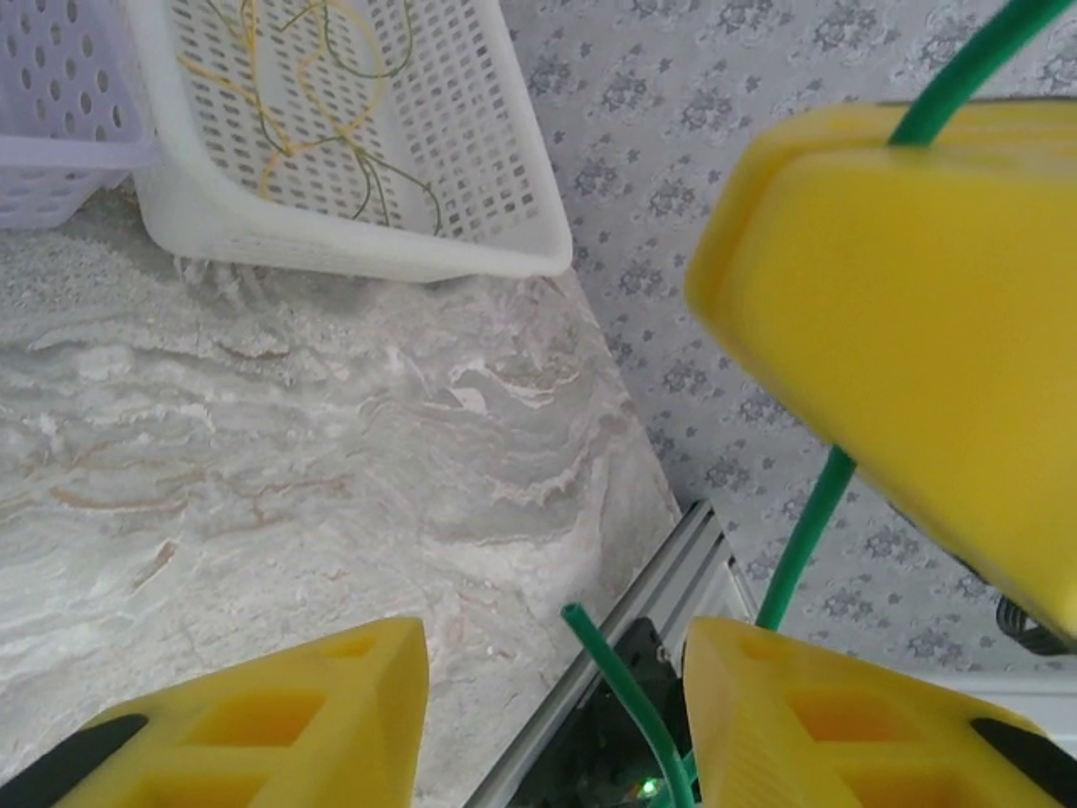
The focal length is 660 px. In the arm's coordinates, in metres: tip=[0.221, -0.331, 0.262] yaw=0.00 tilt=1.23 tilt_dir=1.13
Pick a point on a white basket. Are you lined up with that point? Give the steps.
White basket: at (505, 186)
Going straight down, the gripper lands at: (2, 754)
Gap right in the picture: about 0.132 m
Gap up in the picture: about 0.352 m
Picture right, in the arm's axes = (cos(yaw), sin(yaw)) = (cos(0.00), sin(0.00)) = (1.000, 0.000)
Picture up, in the arm's axes = (-sin(yaw), cos(yaw)) = (0.000, 1.000)
Move = gap right * picture right + gap up * picture up = 0.132 * (1.000, 0.000) + 0.352 * (0.000, 1.000) = (0.132, 0.352) m
New position = tip + move = (0.221, -0.331) + (0.132, 0.352) = (0.353, 0.021) m
Distance to move = sqrt(0.132^2 + 0.352^2) = 0.376 m
Lined up (within 0.02 m)? 0.376 >= 0.02, so no
